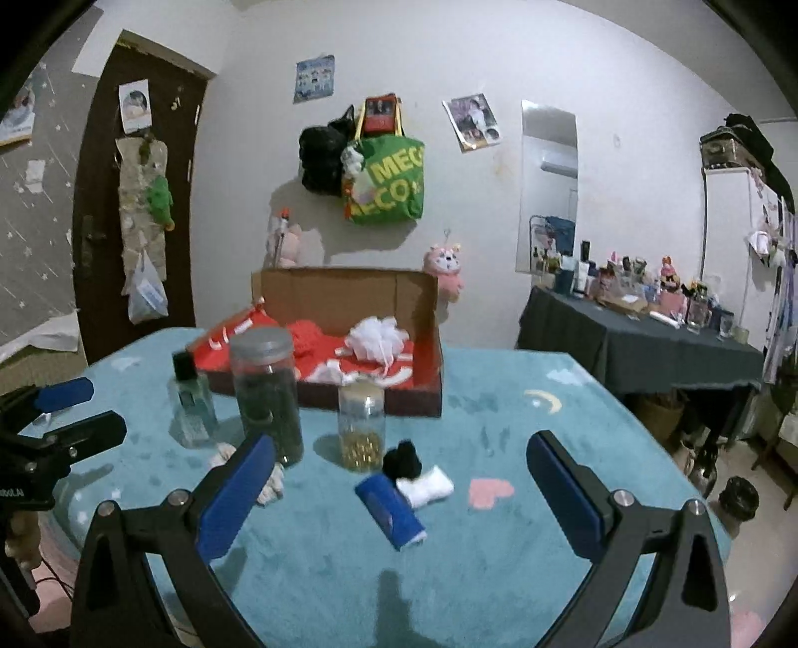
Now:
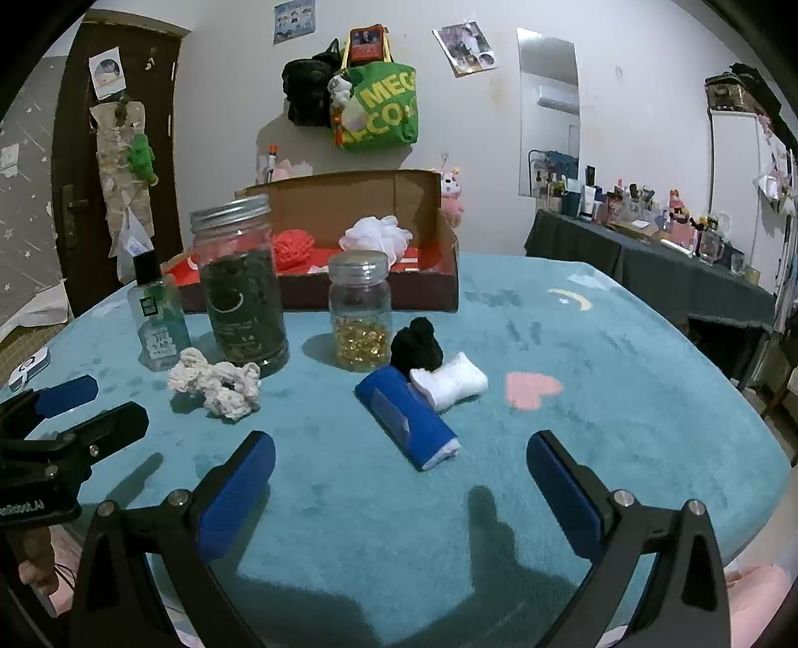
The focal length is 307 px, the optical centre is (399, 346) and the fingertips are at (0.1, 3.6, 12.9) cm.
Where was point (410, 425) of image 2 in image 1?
[393, 520]
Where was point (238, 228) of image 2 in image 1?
[270, 362]
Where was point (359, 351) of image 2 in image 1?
[359, 457]
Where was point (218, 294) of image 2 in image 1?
[252, 409]
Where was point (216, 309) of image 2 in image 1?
[250, 420]
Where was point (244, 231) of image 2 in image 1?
[275, 363]
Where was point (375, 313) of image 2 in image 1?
[372, 425]
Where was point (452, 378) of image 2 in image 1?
[426, 486]
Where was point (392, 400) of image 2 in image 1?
[381, 500]
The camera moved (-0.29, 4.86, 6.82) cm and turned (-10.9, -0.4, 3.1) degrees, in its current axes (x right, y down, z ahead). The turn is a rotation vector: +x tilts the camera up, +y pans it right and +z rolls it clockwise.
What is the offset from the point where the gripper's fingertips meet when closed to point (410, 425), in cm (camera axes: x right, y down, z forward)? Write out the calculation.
Match in image 1: (393, 520)
Lens distortion: too large to triangulate
Depth ≈ 15.3 cm
Right of the camera ≈ 0.6 cm
Down from the camera ≈ 4.1 cm
From the fingertips = (right, down, depth) - fingertips = (0.6, 4.1, 15.3) - (0.1, 3.6, 12.9) = (0.5, 0.5, 2.4) cm
Between the fingers? no
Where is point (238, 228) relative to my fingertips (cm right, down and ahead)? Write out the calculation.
Match in image 1: (270, 362)
Lens distortion: too large to triangulate
Depth ≈ 15.6 cm
Right of the camera ≈ -9.7 cm
Down from the camera ≈ -7.1 cm
From the fingertips = (right, down, depth) - fingertips = (-9.7, -7.1, 15.6) - (0.1, 3.6, 12.9) = (-9.8, -10.7, 2.7) cm
Between the fingers? no
